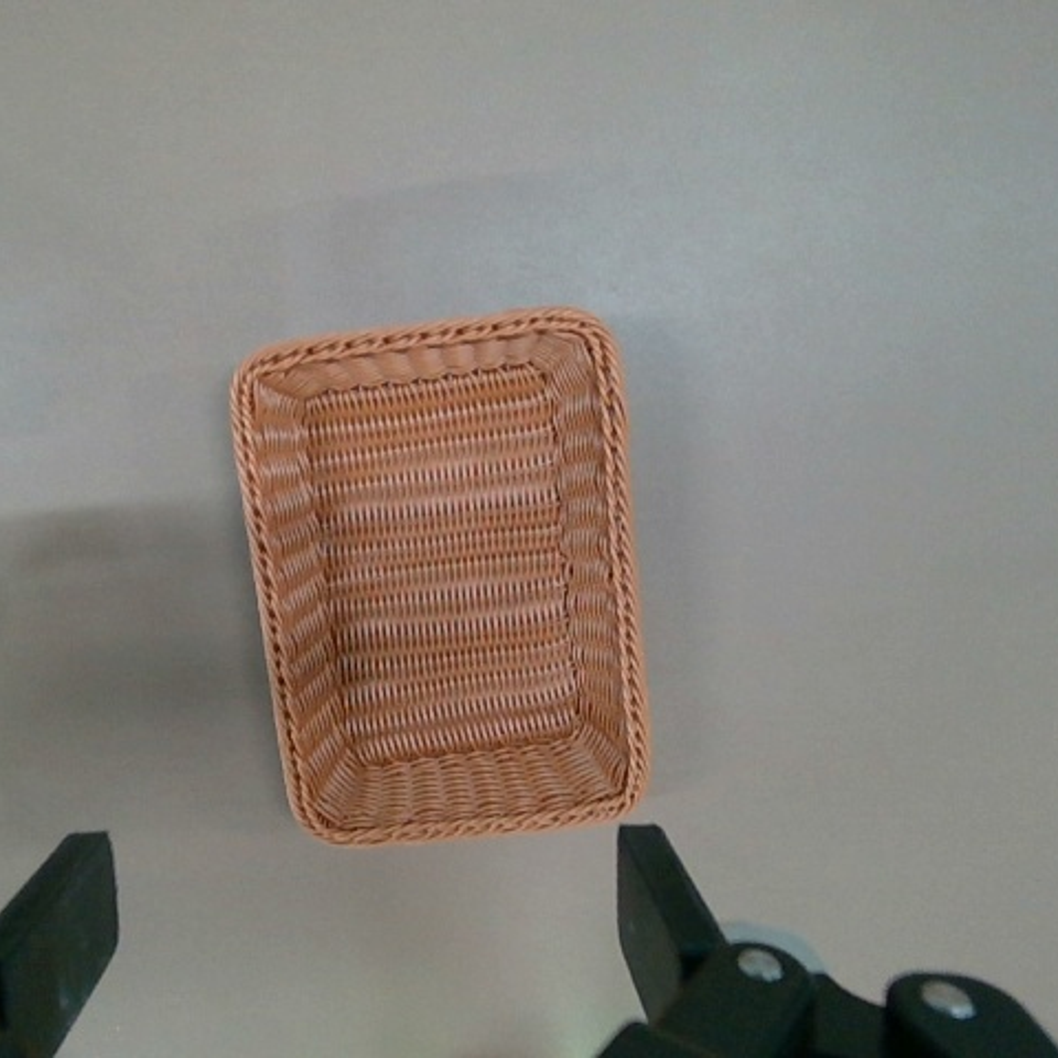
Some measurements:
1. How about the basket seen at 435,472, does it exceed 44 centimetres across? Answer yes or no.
no
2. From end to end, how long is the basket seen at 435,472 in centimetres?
33.6 centimetres
